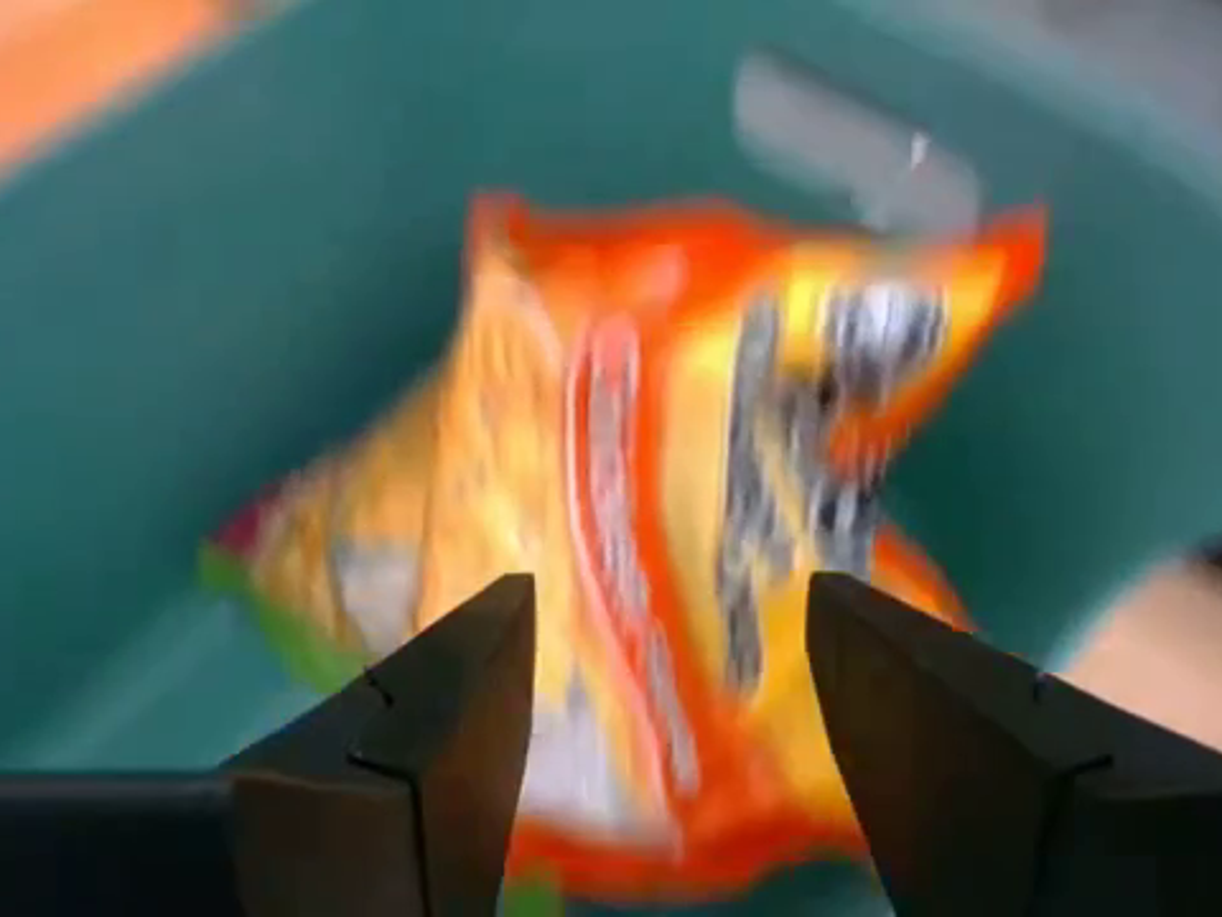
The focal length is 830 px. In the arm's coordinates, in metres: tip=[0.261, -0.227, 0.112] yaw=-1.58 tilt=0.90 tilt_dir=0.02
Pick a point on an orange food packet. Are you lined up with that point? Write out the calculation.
Orange food packet: at (691, 485)
Where the gripper would land, going straight down: (660, 676)
Offset right in the image: about 0.006 m
Offset up in the image: about 0.028 m
Image right, in the arm's axes = (cos(yaw), sin(yaw)) = (cos(-1.58), sin(-1.58)) = (-0.009, -1.000)
Image up, in the arm's axes = (-sin(yaw), cos(yaw)) = (1.000, -0.009)
Move = offset right * image right + offset up * image up = 0.006 * (-0.009, -1.000) + 0.028 * (1.000, -0.009) = (0.028, -0.006) m
Target = tip + move = (0.261, -0.227) + (0.028, -0.006) = (0.289, -0.233) m
Length of the move = sqrt(0.028^2 + (-0.006)^2) = 0.029 m
Lined up (within 0.02 m)? 0.029 >= 0.02, so no
